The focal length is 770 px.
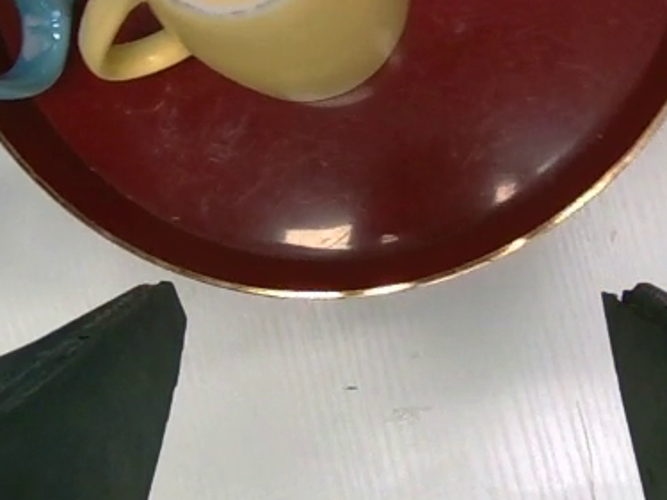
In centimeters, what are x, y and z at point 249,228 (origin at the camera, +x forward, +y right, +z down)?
(30.7, -3.2, -0.9)

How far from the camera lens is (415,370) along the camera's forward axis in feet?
1.00

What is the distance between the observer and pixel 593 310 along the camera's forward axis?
29.1cm

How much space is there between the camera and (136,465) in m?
0.13

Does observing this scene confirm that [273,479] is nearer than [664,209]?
No

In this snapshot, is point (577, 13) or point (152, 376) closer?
point (152, 376)

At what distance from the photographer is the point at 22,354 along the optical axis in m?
0.11

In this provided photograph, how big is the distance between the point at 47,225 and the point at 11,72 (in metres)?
0.07

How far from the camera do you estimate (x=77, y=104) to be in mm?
313

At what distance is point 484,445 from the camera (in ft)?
1.00

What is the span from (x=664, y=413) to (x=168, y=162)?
0.766ft

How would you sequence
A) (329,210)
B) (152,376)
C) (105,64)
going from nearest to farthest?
(152,376) < (105,64) < (329,210)

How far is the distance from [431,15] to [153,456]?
206mm

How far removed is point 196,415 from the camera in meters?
0.32

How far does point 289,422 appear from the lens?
1.036ft

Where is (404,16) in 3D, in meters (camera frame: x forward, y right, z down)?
(0.281, 0.027, -0.087)

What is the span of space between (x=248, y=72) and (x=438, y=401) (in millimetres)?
150

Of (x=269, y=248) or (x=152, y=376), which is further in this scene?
(x=269, y=248)

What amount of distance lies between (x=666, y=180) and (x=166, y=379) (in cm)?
21.6

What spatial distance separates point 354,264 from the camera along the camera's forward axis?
29.4 cm

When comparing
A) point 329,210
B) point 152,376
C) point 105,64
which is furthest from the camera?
point 329,210

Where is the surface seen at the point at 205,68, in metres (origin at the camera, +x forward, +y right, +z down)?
(0.304, -0.050, -0.072)
